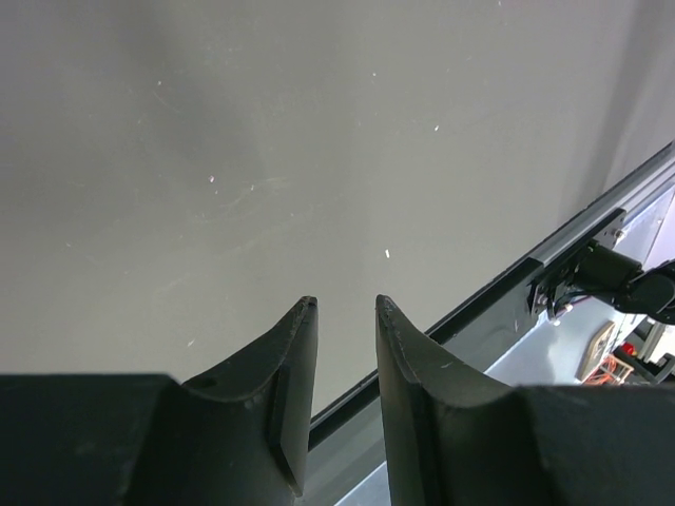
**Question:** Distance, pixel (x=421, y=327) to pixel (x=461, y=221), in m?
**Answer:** About 0.106 meters.

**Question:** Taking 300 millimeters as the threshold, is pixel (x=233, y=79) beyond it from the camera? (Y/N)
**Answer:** N.

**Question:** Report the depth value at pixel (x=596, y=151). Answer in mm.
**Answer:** About 433 millimeters.

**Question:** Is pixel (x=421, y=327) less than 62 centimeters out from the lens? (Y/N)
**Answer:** Y.

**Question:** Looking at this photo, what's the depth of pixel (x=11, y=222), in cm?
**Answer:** About 14.8 centimeters.

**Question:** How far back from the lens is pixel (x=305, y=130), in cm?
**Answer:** About 20.5 centimeters.

